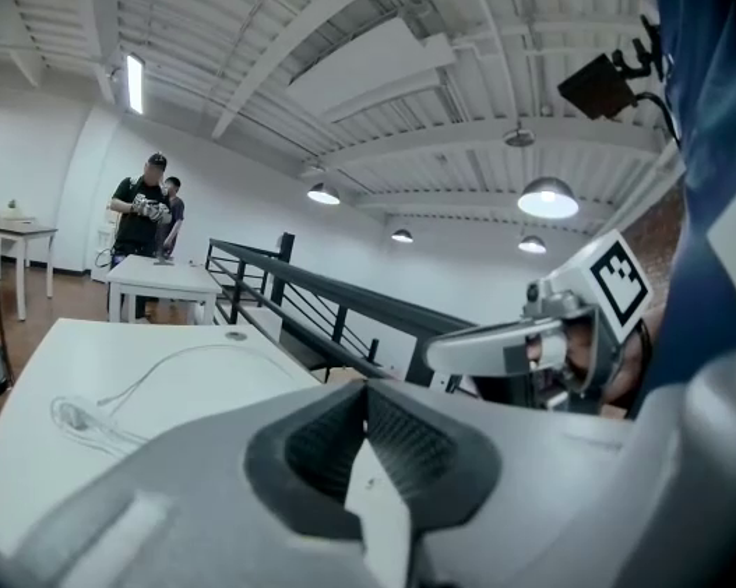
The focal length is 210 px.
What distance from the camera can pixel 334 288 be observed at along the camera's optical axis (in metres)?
0.71

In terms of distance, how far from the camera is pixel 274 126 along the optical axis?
2473mm

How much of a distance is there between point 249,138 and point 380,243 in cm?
403.1

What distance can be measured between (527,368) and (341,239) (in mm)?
4871

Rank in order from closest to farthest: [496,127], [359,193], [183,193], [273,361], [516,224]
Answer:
[273,361], [496,127], [183,193], [516,224], [359,193]

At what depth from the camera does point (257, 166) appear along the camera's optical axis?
3062 millimetres

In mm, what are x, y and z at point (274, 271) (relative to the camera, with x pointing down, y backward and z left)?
(-110, -1001, 475)

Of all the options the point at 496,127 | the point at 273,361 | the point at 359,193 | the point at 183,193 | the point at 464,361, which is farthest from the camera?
the point at 359,193

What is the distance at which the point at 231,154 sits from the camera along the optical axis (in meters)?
2.68

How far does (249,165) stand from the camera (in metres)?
2.96

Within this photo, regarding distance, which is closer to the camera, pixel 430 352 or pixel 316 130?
pixel 430 352

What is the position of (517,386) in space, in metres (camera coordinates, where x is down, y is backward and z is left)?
(0.073, -0.141, -0.117)

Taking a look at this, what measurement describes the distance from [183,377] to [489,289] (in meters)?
4.94

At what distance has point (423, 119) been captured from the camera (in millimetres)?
1956

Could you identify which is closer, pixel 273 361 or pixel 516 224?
pixel 273 361

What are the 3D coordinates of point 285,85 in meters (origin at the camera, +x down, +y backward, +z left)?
(-2.345, -1.611, 0.901)

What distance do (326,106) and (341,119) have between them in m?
0.22

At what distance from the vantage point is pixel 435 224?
496.4 centimetres

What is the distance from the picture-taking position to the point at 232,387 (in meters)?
0.36

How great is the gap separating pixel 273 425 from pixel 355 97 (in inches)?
98.41

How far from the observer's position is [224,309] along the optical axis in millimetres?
1615

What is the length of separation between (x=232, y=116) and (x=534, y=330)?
11.671ft

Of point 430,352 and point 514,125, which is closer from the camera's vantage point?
point 430,352
